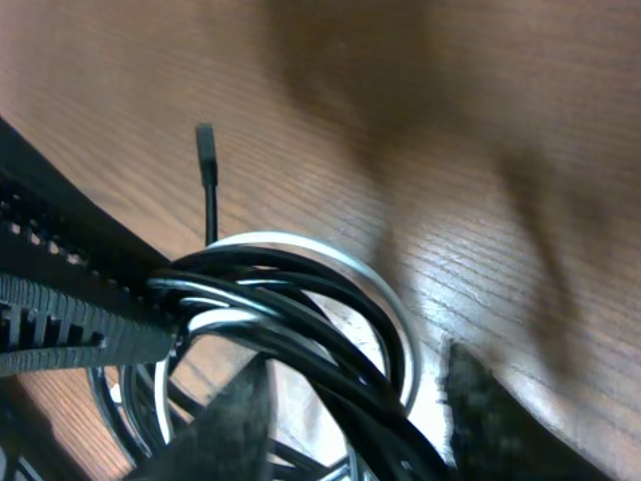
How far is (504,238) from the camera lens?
0.555 feet

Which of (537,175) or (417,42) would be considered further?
(417,42)

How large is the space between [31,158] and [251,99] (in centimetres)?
14.7

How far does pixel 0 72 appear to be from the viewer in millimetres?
382

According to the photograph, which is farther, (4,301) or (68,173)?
(68,173)

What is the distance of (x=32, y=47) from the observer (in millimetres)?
354

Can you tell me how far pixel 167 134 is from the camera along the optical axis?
27.3cm

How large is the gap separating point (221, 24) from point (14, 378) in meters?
0.335

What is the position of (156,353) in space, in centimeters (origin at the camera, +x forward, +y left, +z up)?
(11.3, 4.1, -2.9)

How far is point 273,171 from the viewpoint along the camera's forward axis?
0.753 ft

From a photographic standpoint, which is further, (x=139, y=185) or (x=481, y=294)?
(x=139, y=185)

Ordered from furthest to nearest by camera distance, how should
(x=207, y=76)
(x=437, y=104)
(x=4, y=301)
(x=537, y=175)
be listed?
(x=207, y=76) → (x=437, y=104) → (x=537, y=175) → (x=4, y=301)

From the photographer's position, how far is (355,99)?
20.3cm

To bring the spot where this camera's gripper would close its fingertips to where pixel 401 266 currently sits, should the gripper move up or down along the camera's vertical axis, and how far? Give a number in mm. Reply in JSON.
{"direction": "up", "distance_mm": 23}

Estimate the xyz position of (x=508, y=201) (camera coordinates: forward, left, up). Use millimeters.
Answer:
(168, -75, 16)

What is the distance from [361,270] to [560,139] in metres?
0.099

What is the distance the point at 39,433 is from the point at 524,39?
42.1 cm

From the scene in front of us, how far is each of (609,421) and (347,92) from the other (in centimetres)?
17.4

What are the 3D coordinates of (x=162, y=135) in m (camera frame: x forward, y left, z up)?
(0.275, 0.098, 0.065)

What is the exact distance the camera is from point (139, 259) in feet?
0.371

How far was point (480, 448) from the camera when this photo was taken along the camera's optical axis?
6.6 cm

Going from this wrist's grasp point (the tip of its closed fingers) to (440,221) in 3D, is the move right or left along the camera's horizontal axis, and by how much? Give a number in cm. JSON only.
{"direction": "right", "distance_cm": 4.5}

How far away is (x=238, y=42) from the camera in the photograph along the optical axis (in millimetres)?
241

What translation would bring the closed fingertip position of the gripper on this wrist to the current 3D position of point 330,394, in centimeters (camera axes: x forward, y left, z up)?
(0.8, 0.4, -0.2)

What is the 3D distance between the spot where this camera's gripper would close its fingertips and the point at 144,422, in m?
0.078

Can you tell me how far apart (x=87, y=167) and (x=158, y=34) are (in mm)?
109

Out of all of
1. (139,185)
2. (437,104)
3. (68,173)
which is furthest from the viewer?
(68,173)
